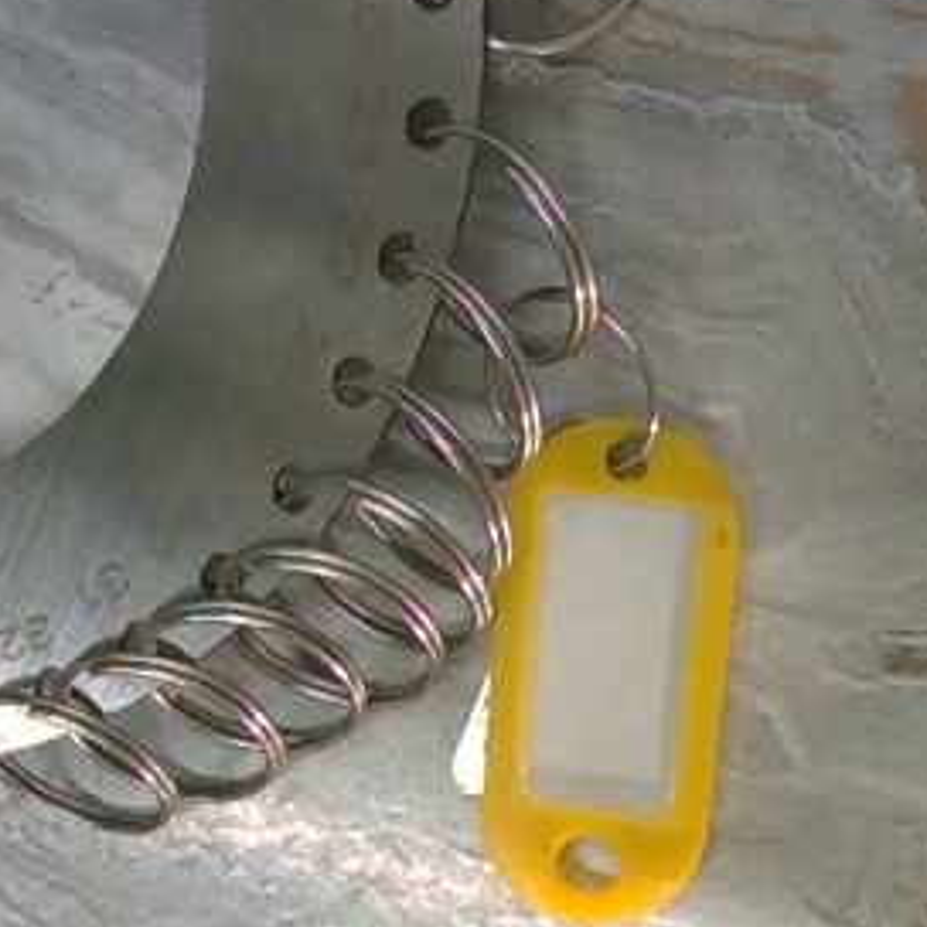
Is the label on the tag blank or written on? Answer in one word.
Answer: Blank
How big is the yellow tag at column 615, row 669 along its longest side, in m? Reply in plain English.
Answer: It measures roughly 0.047 m.
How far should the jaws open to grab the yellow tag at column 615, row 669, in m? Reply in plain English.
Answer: roughly 0.022 m
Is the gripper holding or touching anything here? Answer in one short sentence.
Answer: No gripper is visible in the picture, so it isn't seen holding or touching anything.
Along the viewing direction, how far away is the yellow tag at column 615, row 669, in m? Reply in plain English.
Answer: Maybe 0.126 m.
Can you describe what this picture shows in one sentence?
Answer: A curved metal plate with holes along its edge holds a row of metal rings, one of which has a yellow plastic tag attached, on a grey, streaked surface.
